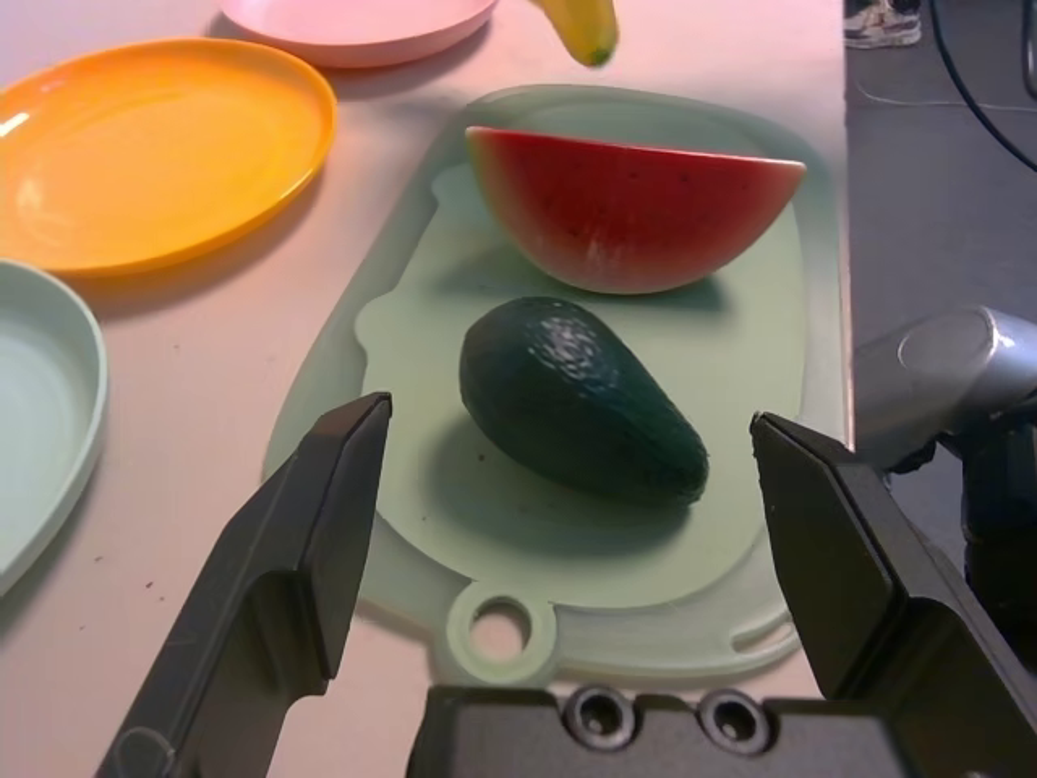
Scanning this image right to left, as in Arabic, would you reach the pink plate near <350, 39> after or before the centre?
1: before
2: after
2

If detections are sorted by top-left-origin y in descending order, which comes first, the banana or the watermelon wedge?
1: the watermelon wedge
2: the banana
1

